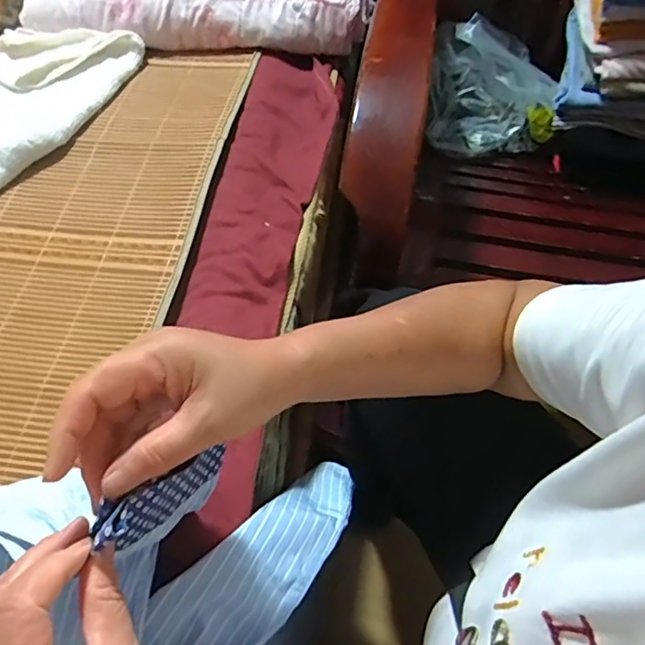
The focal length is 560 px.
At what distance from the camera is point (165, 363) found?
286 millimetres

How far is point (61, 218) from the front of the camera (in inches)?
23.33

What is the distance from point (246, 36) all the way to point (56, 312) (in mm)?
434

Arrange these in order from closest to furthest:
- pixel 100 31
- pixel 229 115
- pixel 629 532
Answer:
pixel 629 532 < pixel 229 115 < pixel 100 31

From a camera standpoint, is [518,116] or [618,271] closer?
[618,271]

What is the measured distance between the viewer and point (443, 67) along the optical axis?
861 mm

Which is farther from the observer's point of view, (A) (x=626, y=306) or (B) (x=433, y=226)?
(B) (x=433, y=226)

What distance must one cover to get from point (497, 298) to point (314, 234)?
24.4cm

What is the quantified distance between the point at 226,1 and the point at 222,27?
0.03 metres

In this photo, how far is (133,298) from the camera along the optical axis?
528 millimetres

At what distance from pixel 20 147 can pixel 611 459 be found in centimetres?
63.6

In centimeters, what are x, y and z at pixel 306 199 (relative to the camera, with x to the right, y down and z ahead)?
(-1.8, -13.6, 61.5)

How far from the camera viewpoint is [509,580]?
0.33 meters

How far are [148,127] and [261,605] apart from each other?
533 millimetres

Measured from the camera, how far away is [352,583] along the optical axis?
2.661 feet

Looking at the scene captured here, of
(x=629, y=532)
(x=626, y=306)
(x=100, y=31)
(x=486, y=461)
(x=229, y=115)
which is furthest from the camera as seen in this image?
(x=100, y=31)

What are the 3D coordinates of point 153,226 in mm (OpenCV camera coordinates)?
(-175, -99, 571)

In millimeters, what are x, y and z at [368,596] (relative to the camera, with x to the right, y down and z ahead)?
(65, 391, 808)

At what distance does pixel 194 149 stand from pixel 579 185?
577 mm

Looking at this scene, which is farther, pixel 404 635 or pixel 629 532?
pixel 404 635

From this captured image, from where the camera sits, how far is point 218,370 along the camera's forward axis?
0.30 m

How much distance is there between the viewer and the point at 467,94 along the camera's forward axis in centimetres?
87.1

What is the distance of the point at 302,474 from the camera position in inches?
25.77
